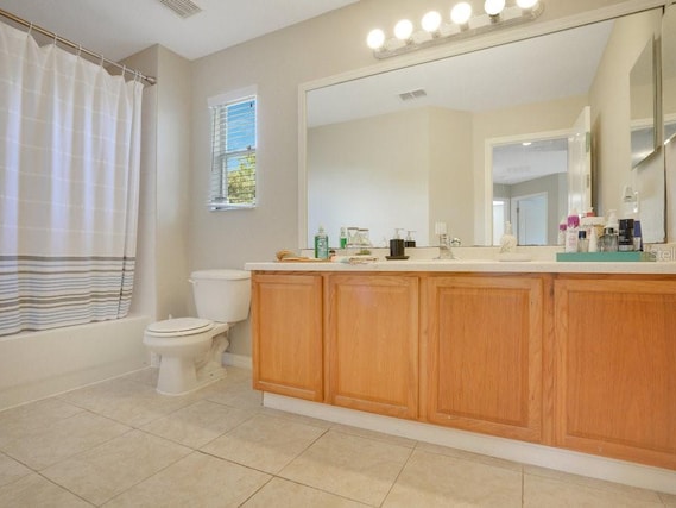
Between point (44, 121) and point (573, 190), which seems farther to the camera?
point (44, 121)

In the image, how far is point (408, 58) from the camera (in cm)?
200

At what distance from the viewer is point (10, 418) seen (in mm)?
1821

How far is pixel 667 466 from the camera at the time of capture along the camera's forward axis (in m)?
1.11

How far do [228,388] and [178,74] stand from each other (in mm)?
2449

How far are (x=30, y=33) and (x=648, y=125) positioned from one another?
329 centimetres

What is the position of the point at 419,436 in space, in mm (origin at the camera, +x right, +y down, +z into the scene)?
(375, 830, 1575)

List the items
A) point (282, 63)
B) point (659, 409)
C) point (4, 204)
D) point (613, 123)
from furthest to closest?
point (282, 63) > point (4, 204) > point (613, 123) > point (659, 409)

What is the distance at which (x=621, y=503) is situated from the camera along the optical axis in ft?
3.81

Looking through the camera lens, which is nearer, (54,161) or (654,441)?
(654,441)

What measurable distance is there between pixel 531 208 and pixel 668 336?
80cm

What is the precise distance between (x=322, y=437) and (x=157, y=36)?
290 cm

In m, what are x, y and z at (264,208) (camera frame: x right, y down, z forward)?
(-0.53, -0.33, 2.51)

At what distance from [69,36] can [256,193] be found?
179 centimetres

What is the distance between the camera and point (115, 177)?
247 cm

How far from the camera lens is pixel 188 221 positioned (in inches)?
113

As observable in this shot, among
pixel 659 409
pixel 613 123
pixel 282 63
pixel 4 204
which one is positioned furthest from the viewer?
pixel 282 63

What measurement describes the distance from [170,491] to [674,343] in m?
1.77

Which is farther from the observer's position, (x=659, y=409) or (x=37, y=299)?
(x=37, y=299)

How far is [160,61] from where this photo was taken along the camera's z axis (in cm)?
267

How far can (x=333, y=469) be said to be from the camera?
1.38 meters

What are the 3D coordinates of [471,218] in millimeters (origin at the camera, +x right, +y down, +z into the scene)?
(713, -190, 1845)

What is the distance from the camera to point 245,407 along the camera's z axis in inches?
76.5
